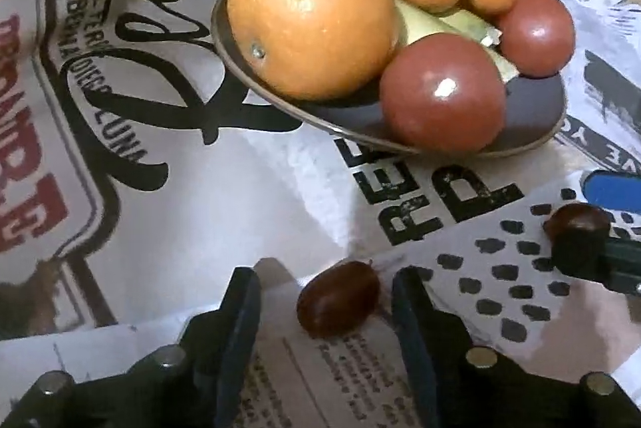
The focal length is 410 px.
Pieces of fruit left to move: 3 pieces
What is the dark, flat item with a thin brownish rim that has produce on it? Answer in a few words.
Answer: A plate
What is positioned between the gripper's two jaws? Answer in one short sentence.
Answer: A small, shiny, dark reddish-brown oval object is between the jaws.
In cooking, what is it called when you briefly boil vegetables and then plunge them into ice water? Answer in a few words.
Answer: Blanching
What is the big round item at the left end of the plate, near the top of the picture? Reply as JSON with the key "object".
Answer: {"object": "orange"}
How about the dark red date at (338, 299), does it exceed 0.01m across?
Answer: yes
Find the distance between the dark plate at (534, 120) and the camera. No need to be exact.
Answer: About 0.18m.
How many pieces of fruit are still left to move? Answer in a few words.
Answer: 3 pieces
